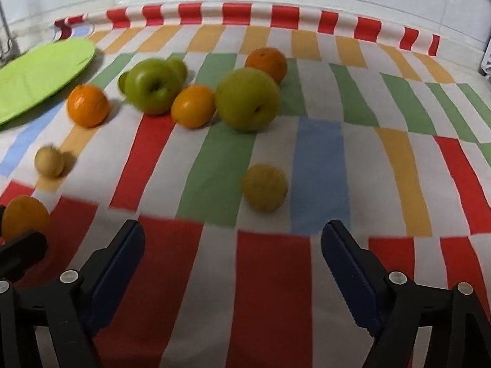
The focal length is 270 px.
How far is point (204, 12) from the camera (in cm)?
37.7
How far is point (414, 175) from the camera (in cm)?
17.5
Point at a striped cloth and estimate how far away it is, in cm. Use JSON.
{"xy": [232, 315], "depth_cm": 11.4}
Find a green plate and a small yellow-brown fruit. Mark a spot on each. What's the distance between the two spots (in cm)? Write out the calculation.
Green plate: at (43, 70), depth ≈ 30.5 cm
Small yellow-brown fruit: at (266, 185), depth ≈ 14.9 cm
Offset across the image ≈ 32.5 cm
Depth offset = 30.5 − 14.9 = 15.6 cm
Total distance = √(offset across the image² + depth offset²) = √(32.5² + 15.6²) = 36.1 cm
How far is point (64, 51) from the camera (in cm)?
33.4
